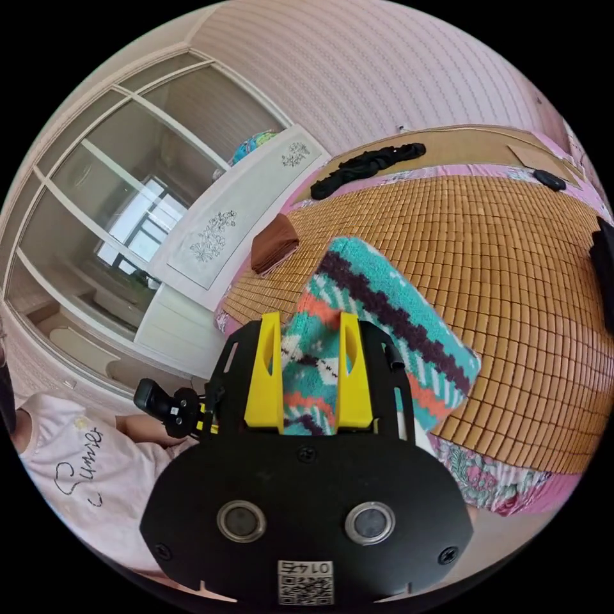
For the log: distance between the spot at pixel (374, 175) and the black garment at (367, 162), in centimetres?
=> 12.6 centimetres
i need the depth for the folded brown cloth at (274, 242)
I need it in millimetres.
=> 760 millimetres
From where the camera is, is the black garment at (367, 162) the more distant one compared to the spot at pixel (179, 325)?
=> no
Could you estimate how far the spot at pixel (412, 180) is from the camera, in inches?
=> 21.5 inches
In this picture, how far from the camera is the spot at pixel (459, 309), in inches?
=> 11.0 inches
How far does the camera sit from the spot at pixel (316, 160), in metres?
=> 1.339 metres
